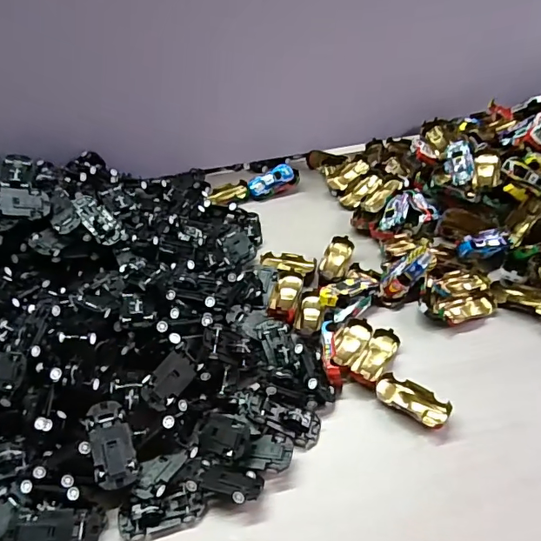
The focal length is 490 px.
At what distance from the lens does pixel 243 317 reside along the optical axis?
1.580ft

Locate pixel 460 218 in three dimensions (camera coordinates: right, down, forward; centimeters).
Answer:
(21.5, -5.9, 55.1)

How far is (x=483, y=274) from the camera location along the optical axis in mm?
517

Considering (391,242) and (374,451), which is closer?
(374,451)

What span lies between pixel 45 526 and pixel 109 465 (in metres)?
0.059

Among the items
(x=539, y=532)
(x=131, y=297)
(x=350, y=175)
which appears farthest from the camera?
(x=350, y=175)

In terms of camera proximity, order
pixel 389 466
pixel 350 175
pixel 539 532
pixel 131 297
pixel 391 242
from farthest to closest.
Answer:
pixel 350 175 > pixel 391 242 > pixel 131 297 > pixel 389 466 > pixel 539 532

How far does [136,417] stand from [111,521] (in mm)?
78

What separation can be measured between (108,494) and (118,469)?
1.12 inches

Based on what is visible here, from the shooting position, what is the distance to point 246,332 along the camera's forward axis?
0.470 meters

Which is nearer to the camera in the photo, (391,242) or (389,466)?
(389,466)

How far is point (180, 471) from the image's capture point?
38.2 centimetres

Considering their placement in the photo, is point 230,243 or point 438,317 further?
point 230,243

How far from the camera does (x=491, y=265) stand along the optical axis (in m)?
0.531

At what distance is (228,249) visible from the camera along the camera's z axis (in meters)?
0.555

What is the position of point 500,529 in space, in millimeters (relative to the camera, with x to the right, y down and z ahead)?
(161, 181, 340)

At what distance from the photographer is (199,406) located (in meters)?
0.410

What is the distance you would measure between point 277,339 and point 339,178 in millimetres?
268

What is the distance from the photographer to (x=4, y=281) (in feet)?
1.557

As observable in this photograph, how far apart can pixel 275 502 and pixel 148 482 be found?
9.9 centimetres

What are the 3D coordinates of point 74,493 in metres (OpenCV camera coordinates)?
(-0.147, 0.167, 0.362)

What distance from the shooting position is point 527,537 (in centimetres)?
33.4

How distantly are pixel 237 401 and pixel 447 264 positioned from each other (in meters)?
0.266
